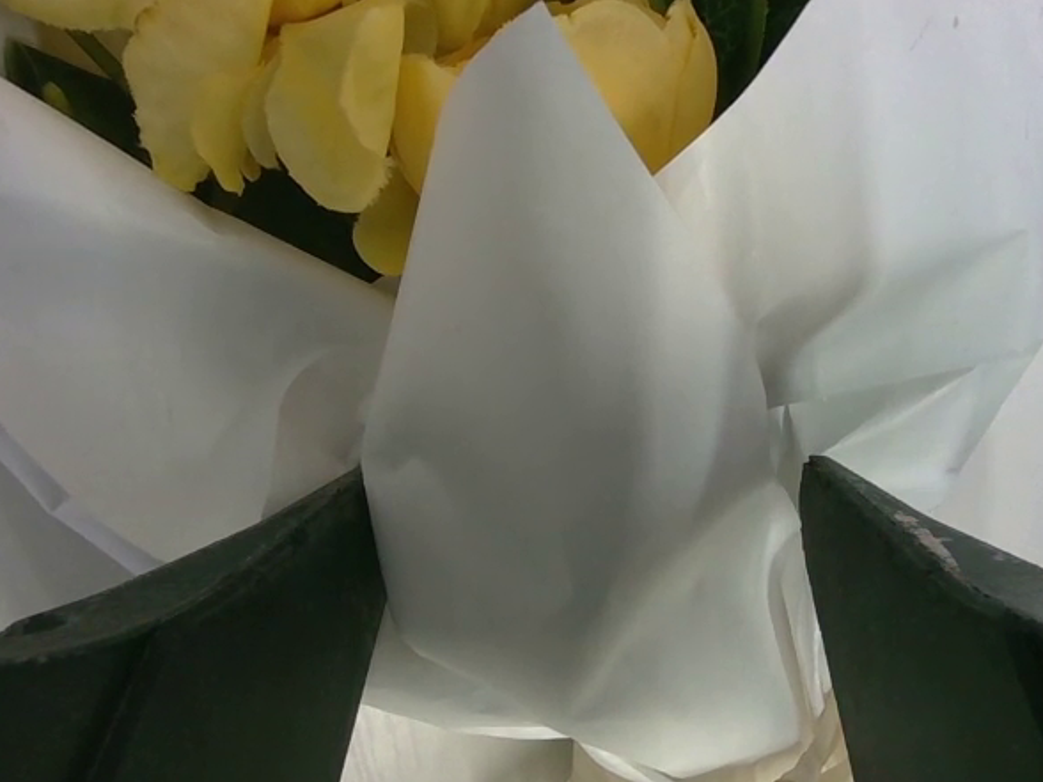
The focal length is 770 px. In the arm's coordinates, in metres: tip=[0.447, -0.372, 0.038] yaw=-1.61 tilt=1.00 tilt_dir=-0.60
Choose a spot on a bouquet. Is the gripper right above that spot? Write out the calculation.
Bouquet: pixel (541, 229)
Spot straight below the gripper: (592, 473)
Error right in the image: about -0.031 m
Error up in the image: about 0.043 m
Image right, in the arm's axes = (cos(yaw), sin(yaw)) = (cos(-1.61), sin(-1.61)) = (-0.039, -0.999)
Image up, in the arm's axes = (-sin(yaw), cos(yaw)) = (0.999, -0.039)
Move = error right * image right + error up * image up = -0.031 * (-0.039, -0.999) + 0.043 * (0.999, -0.039) = (0.044, 0.029) m
New position = tip + move = (0.447, -0.372) + (0.044, 0.029) = (0.491, -0.343) m
Distance to move = sqrt(0.044^2 + 0.029^2) = 0.053 m
Lined up (within 0.02 m)? 0.053 >= 0.02, so no
